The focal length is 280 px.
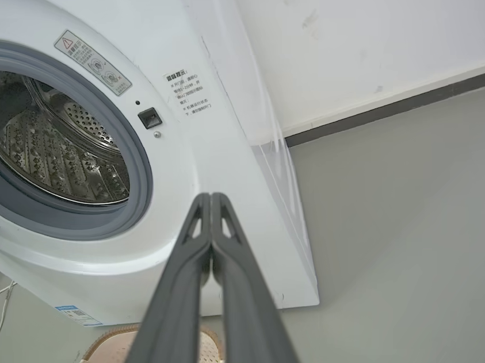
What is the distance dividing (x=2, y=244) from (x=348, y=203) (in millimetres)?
783

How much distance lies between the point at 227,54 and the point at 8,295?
1.292 meters

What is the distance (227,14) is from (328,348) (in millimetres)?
616

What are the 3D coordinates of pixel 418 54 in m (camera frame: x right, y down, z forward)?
(0.475, -0.344, 0.816)

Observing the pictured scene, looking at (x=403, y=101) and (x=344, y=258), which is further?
(x=403, y=101)

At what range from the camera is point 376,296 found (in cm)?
56.0

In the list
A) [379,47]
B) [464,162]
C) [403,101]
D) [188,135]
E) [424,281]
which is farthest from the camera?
[403,101]

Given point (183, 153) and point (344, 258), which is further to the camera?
point (344, 258)

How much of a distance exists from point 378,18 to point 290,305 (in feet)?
2.419

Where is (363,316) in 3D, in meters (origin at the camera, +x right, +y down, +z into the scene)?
(0.222, 0.248, 0.541)

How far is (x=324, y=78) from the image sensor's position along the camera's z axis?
86.7cm

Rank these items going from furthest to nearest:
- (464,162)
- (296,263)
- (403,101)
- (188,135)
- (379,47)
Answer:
(403,101)
(379,47)
(464,162)
(296,263)
(188,135)

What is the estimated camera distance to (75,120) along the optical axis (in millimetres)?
742

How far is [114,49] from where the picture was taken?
273mm

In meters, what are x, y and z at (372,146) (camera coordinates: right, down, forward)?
(0.377, -0.104, 0.877)

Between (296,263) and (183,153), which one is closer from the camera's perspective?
(183,153)

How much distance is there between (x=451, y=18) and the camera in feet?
2.489

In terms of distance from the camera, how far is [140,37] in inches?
9.91

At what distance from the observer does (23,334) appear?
809 millimetres

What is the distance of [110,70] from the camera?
0.290 m

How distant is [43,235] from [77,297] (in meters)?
0.189

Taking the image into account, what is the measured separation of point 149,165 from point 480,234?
2.059 ft

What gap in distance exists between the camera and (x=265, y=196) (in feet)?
1.244
